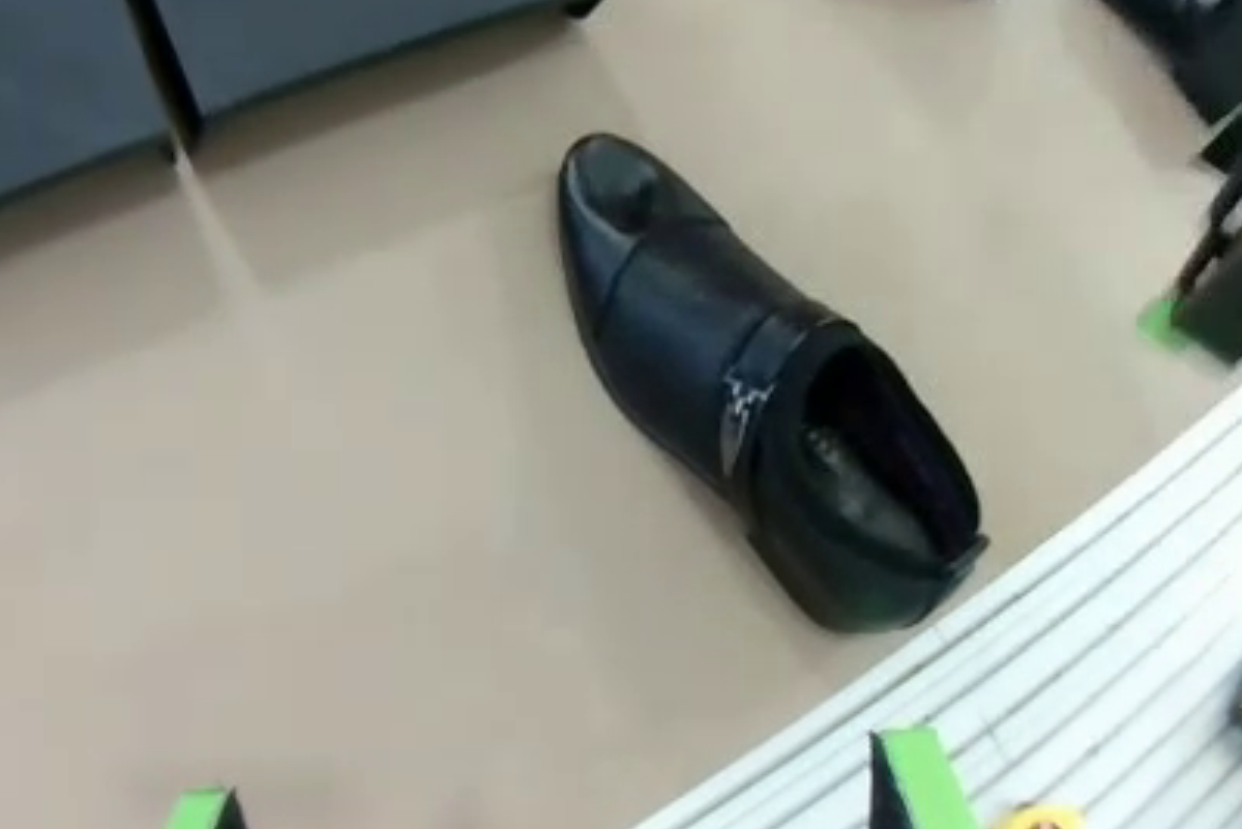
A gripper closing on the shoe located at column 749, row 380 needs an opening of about 96 millimetres.
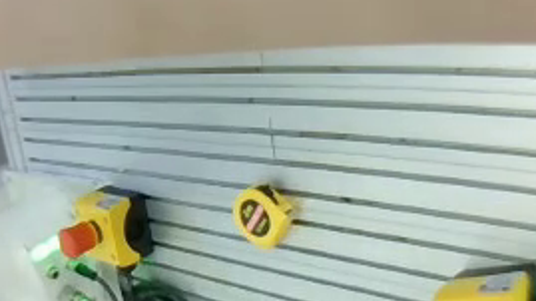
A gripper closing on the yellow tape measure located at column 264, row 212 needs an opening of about 60 millimetres.
